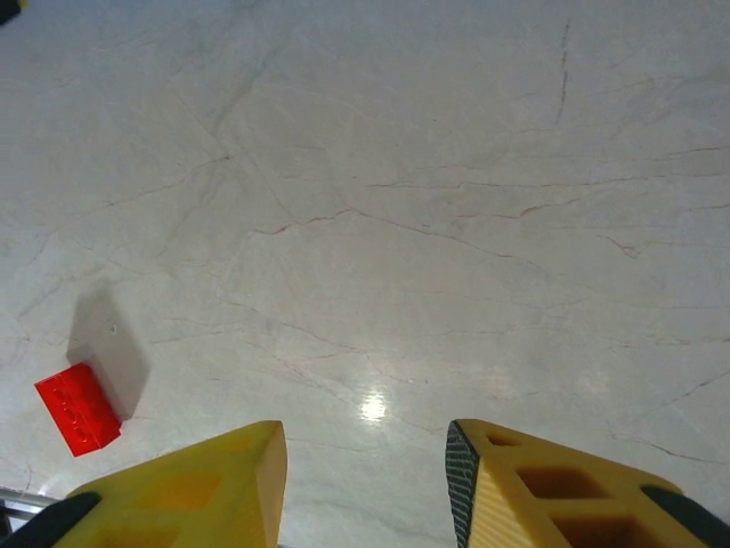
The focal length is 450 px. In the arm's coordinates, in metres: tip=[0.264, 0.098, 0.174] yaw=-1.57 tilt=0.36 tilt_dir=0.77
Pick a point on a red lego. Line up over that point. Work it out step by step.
Red lego: at (78, 408)
Going straight down, the gripper lands at: (441, 280)
Offset right in the image: about -0.260 m
Offset up in the image: about -0.103 m
Image right, in the arm's axes = (cos(yaw), sin(yaw)) = (cos(-1.57), sin(-1.57)) = (0.001, -1.000)
Image up, in the arm's axes = (-sin(yaw), cos(yaw)) = (1.000, 0.001)
Move = offset right * image right + offset up * image up = -0.260 * (0.001, -1.000) + (-0.103) * (1.000, 0.001) = (-0.103, 0.260) m
Target = tip + move = (0.264, 0.098) + (-0.103, 0.260) = (0.161, 0.358) m
Length of the move = sqrt((-0.103)^2 + 0.260^2) = 0.280 m
Already lined up (within 0.02 m)? 0.280 >= 0.02, so no
